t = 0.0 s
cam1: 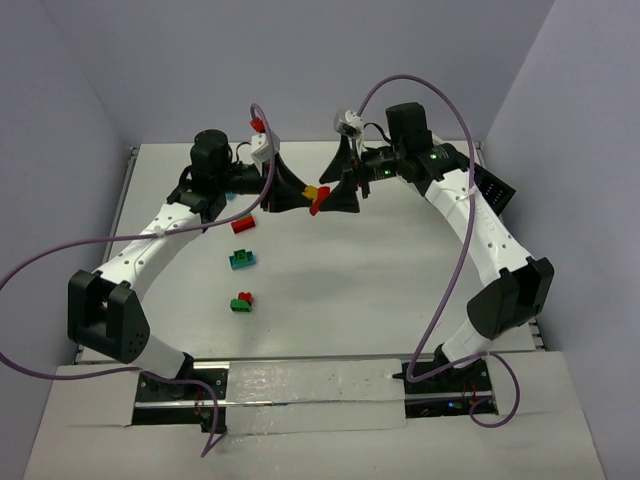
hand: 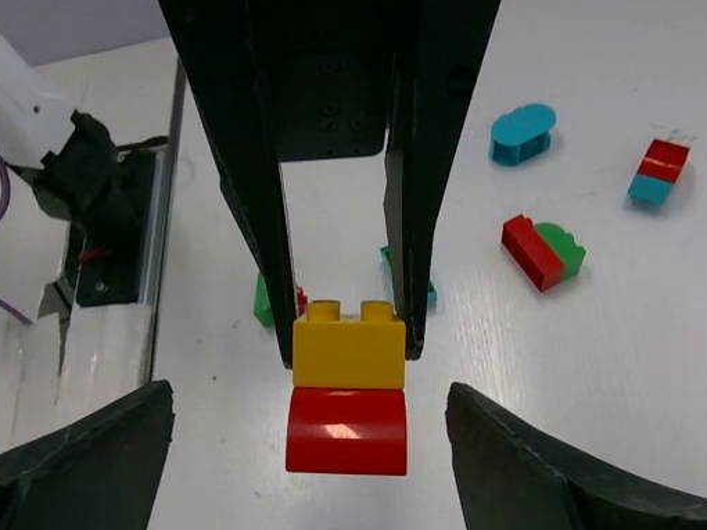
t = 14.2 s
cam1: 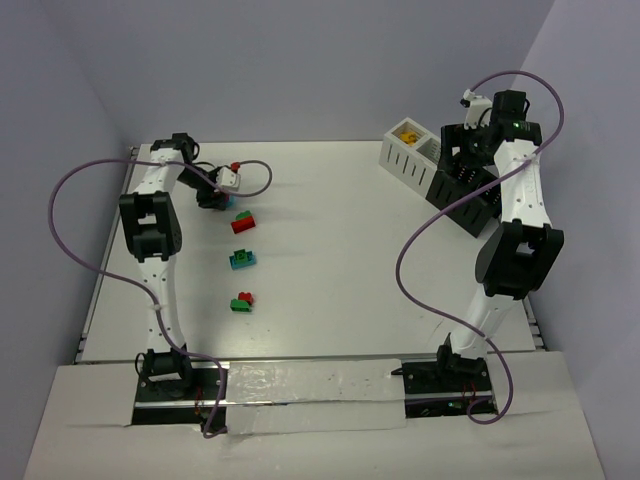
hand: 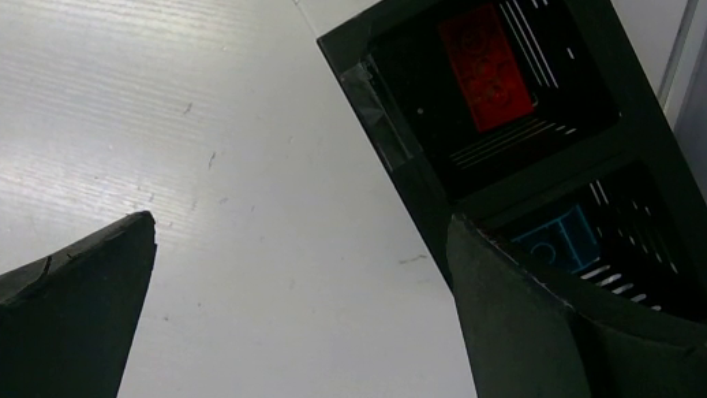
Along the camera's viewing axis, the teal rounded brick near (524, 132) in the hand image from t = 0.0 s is 51.4 centimetres out.
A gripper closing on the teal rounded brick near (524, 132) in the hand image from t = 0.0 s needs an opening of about 6.5 centimetres.
